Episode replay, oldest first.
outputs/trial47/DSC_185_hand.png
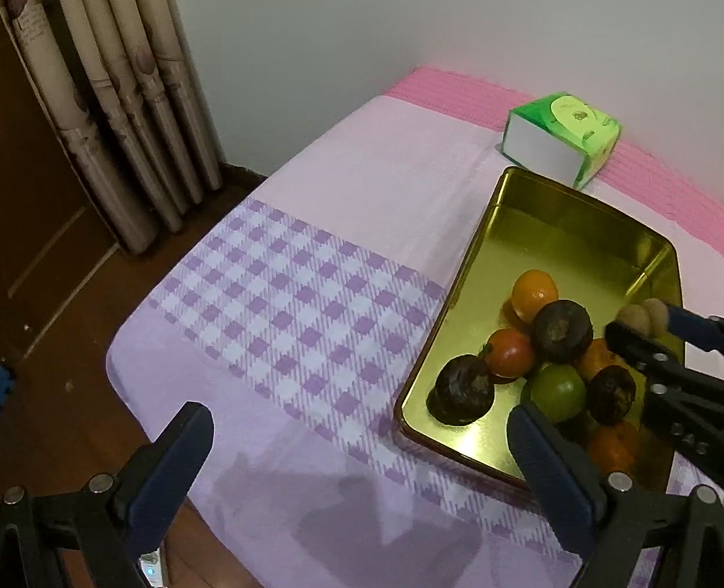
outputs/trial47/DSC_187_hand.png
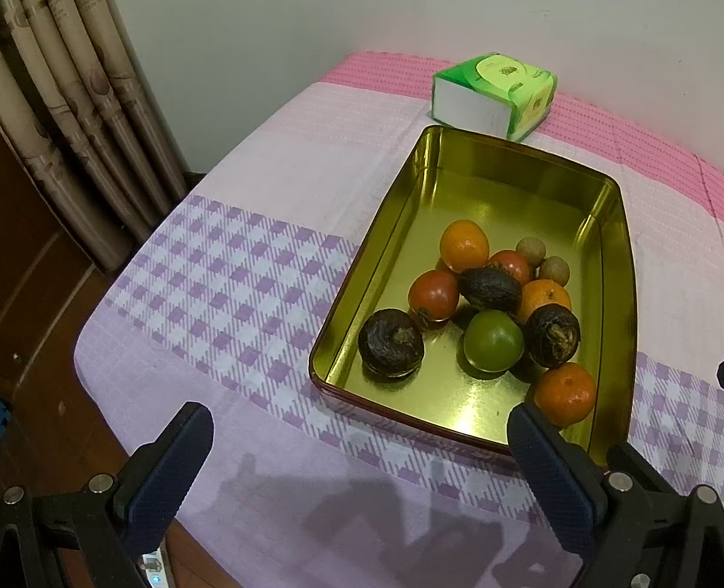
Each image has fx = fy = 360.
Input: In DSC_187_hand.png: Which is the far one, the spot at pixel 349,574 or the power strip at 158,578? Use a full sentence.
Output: Seen from the camera, of the spot at pixel 349,574 and the power strip at 158,578 the further one is the power strip at 158,578.
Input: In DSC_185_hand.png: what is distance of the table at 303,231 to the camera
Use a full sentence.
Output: Looking through the camera, the table at 303,231 is about 12.0 in away.
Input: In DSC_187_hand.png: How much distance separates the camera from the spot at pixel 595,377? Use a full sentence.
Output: The range from the camera to the spot at pixel 595,377 is 8.2 in.
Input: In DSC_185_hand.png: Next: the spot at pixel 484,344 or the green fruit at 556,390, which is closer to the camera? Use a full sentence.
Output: When the spot at pixel 484,344 and the green fruit at 556,390 are compared by distance to the camera, the closer is the green fruit at 556,390.
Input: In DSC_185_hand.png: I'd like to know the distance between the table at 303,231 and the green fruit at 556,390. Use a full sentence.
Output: The direct distance between the table at 303,231 and the green fruit at 556,390 works out to 9.1 in.
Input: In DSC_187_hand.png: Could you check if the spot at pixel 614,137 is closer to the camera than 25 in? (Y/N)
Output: Y
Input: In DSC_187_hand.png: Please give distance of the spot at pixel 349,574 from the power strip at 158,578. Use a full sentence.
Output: A straight line from the spot at pixel 349,574 to the power strip at 158,578 would be 28.5 in long.
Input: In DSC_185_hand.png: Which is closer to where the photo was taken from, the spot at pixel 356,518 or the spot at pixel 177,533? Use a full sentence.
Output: Between the spot at pixel 356,518 and the spot at pixel 177,533, the lens is nearest to the spot at pixel 356,518.
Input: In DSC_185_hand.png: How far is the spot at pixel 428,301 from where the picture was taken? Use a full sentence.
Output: In camera coordinates, the spot at pixel 428,301 has a depth of 10.3 in.
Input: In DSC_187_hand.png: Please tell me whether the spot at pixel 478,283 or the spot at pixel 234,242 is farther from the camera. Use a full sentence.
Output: Of the spot at pixel 478,283 and the spot at pixel 234,242, the camera is farther from the spot at pixel 234,242.
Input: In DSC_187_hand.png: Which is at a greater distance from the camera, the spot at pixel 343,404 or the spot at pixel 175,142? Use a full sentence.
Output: Comparing how far the spot at pixel 343,404 and the spot at pixel 175,142 are from the camera, the farther is the spot at pixel 175,142.
